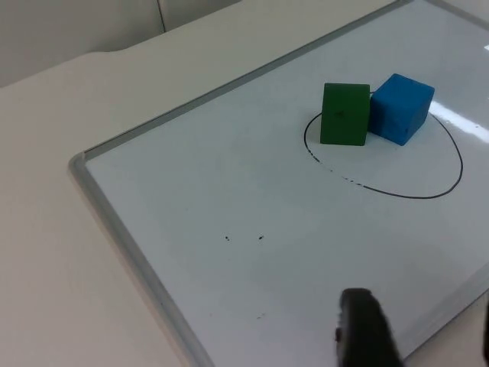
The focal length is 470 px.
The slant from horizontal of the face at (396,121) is 89 deg.
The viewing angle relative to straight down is 42 deg.
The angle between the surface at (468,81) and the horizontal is 0 deg.
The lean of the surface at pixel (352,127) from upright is 1 deg.
